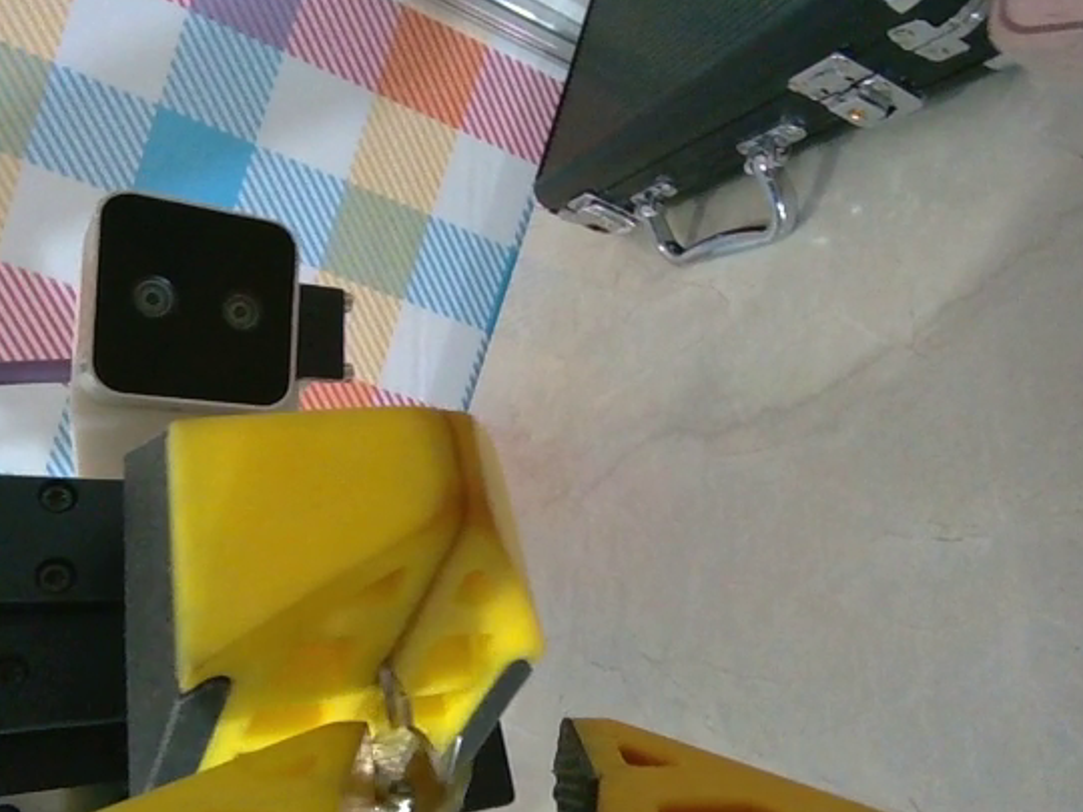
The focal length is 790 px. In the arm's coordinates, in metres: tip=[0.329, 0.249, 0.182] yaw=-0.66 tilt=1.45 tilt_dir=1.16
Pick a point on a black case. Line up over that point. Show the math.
Black case: pixel (684, 67)
Spot straight below the gripper: (466, 763)
Offset right in the image ≈ 0.033 m
Offset up in the image ≈ 0.321 m
Image right, in the arm's axes = (cos(yaw), sin(yaw)) = (cos(-0.66), sin(-0.66)) = (0.790, -0.613)
Image up, in the arm's axes = (-sin(yaw), cos(yaw)) = (0.613, 0.790)
Move = offset right × image right + offset up × image up = 0.033 × (0.790, -0.613) + 0.321 × (0.613, 0.790) = (0.223, 0.233) m
Target = tip + move = (0.329, 0.249) + (0.223, 0.233) = (0.552, 0.482) m
Length of the move = √(0.223² + 0.233²) = 0.323 m
Lined up before moving (within 0.02 m)? 0.323 ≥ 0.02, so no
